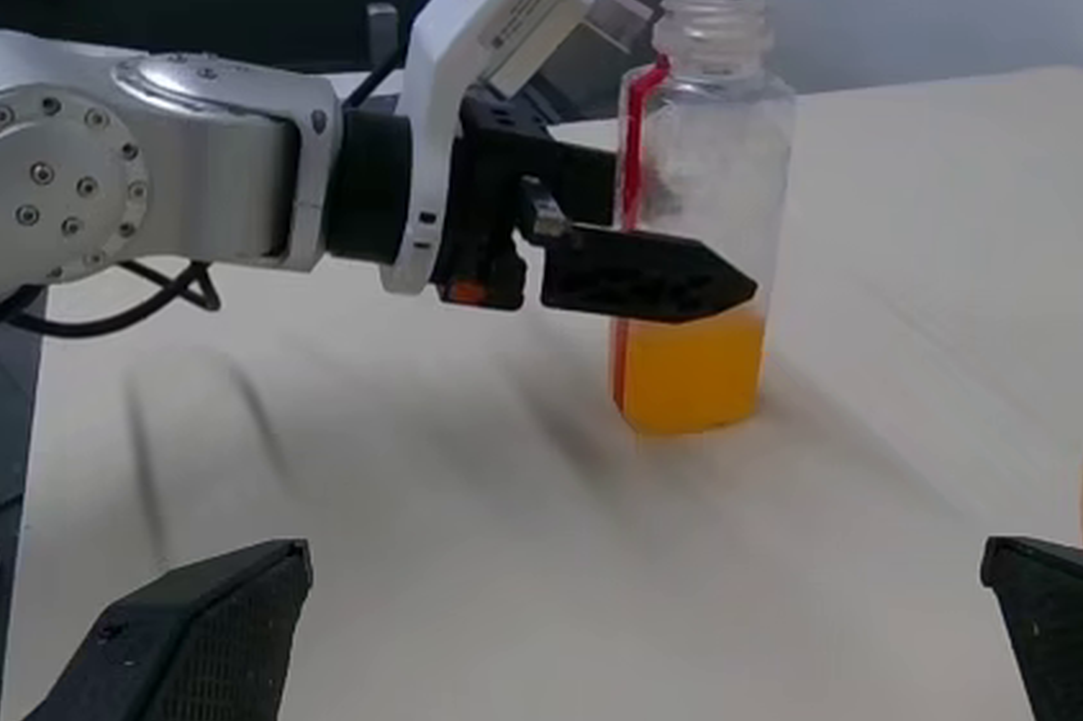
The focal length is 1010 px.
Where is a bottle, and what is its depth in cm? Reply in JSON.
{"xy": [704, 129], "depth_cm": 32.0}
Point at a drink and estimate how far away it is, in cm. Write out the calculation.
Pixel: (681, 378)
Edges: (615, 381), (758, 366)
Span in pixels = √((758 - 615)² + (381 - 366)²) = 144 px
Physical span ≈ 5.5 cm
Distance from the camera = focal length × physical span / span in pixels = 1010 × 5.5 / 144 = 38.6 cm
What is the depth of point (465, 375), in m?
0.423
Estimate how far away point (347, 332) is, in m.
0.452
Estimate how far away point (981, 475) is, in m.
0.371
